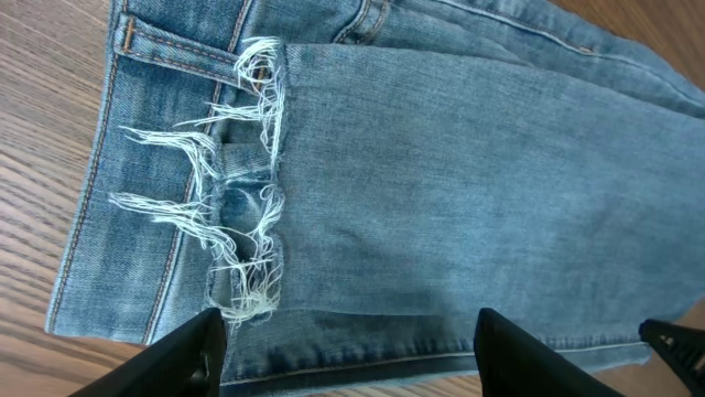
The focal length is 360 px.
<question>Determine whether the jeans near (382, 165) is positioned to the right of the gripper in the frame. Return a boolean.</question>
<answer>True</answer>
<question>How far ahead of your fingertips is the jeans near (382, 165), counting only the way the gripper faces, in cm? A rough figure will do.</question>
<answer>8</answer>
